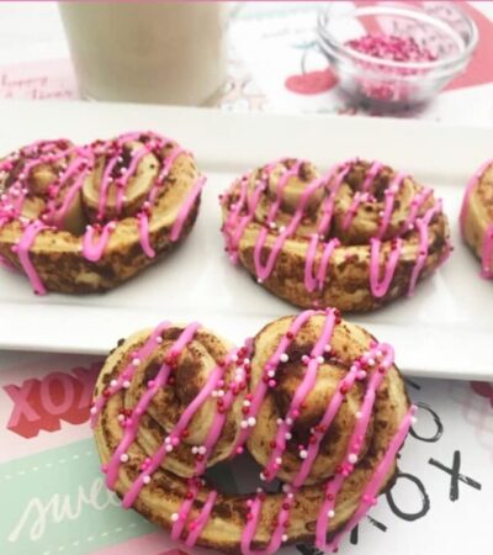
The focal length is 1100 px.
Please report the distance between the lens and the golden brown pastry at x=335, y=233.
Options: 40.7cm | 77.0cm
40.7cm
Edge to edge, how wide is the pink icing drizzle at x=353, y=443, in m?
0.003m
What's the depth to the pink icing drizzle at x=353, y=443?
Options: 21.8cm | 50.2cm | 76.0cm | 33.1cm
33.1cm
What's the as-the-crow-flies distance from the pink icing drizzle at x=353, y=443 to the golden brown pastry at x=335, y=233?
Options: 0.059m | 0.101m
0.101m
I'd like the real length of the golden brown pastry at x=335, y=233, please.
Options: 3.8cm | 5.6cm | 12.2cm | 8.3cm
8.3cm
